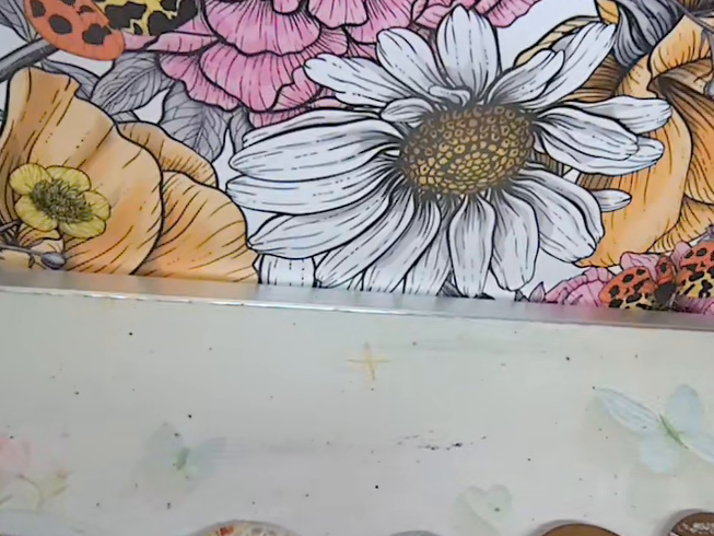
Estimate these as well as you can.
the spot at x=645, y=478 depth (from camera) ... 53 centimetres
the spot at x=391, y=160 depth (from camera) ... 57 centimetres
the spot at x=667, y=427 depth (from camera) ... 57 centimetres
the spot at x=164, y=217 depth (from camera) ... 58 centimetres
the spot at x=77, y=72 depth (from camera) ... 51 centimetres
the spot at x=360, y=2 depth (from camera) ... 49 centimetres
